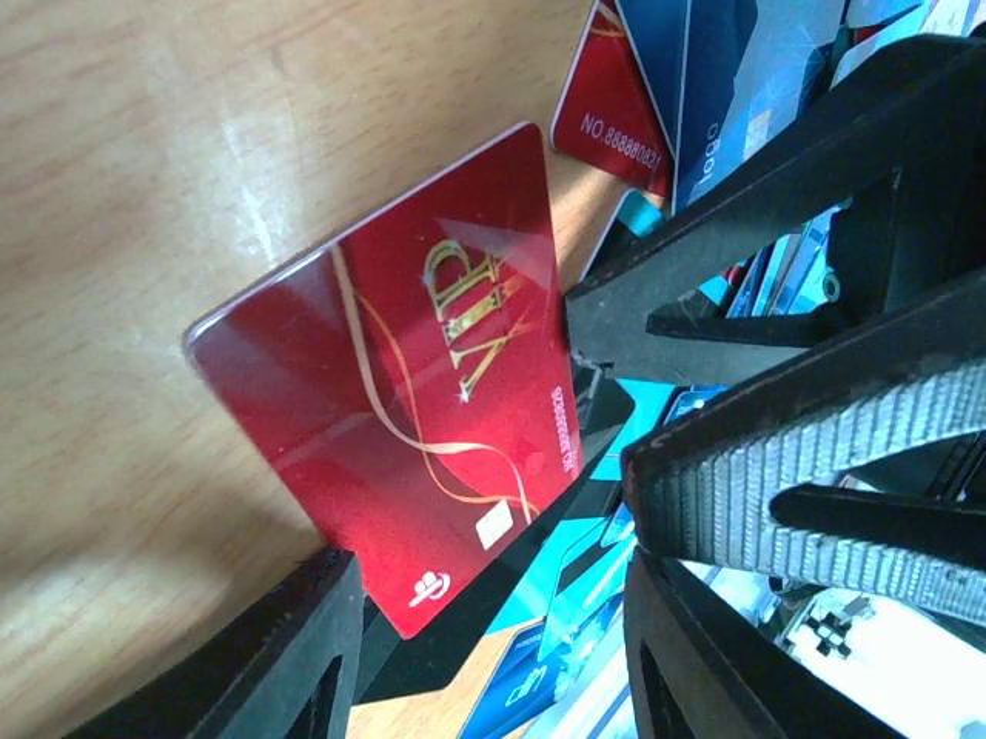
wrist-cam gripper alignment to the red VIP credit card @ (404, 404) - Left 1.3 centimetres, up 2.8 centimetres.
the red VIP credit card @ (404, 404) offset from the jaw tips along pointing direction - 0.7 centimetres.
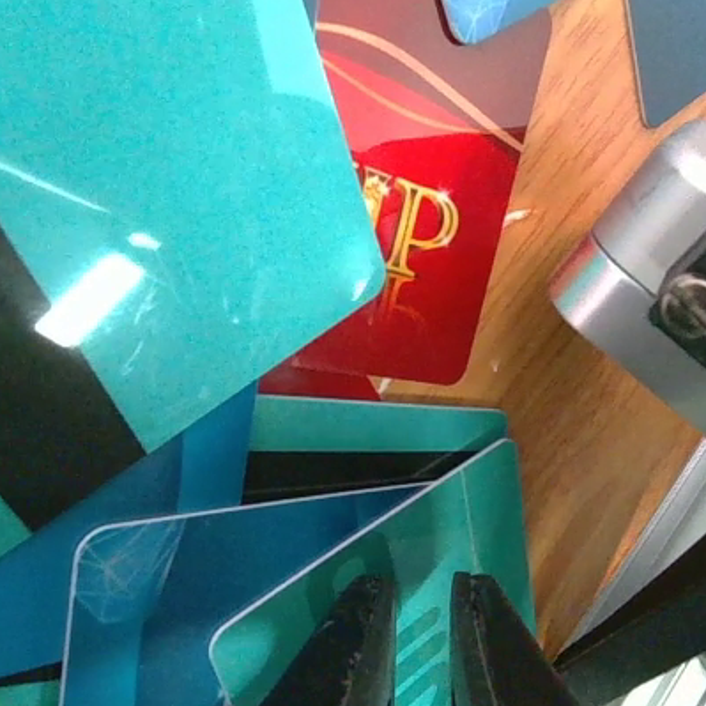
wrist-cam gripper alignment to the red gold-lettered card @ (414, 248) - Left 0.1 centimetres, up 4.6 centimetres.
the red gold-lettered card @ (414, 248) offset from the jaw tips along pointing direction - 1.7 centimetres.
